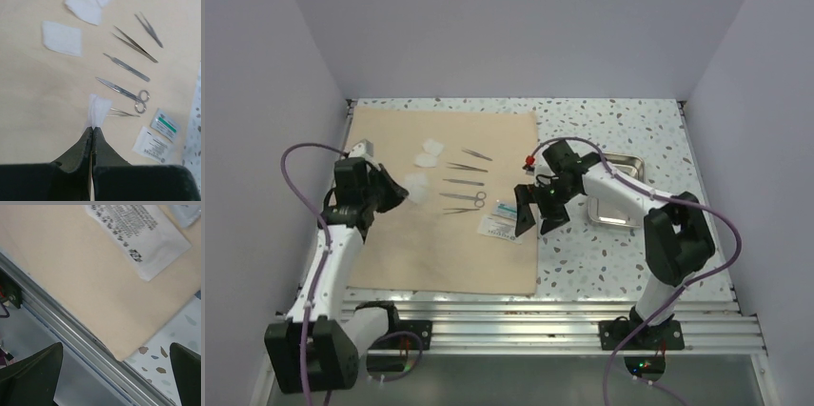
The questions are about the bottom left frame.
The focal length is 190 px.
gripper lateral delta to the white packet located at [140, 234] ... 2.2 centimetres to the right
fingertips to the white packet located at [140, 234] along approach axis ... 8.7 centimetres
